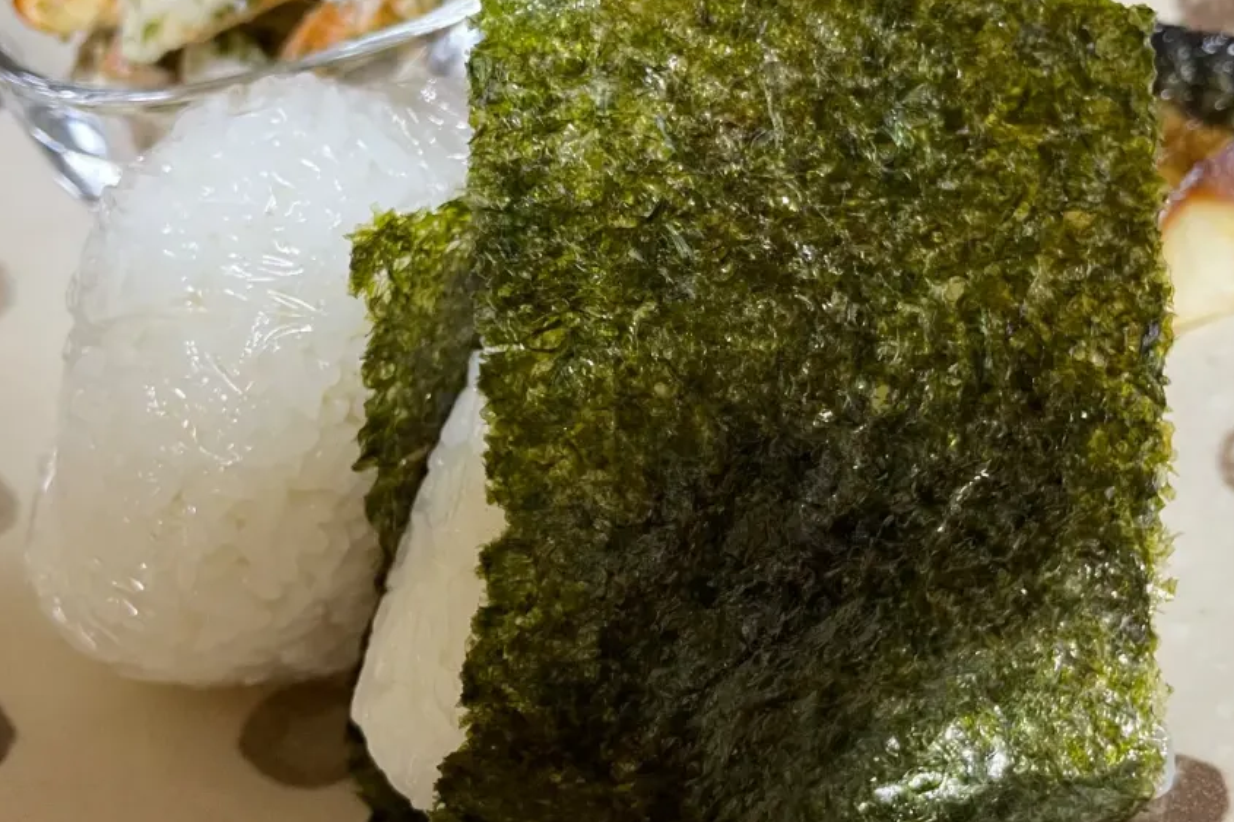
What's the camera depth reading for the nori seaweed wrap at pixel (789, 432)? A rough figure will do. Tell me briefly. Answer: Roughly 9 inches.
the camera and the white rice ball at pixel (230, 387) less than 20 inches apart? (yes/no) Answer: yes
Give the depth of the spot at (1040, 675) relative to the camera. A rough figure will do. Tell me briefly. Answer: 9 inches, roughly.
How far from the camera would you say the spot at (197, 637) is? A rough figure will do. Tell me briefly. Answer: 10 inches.
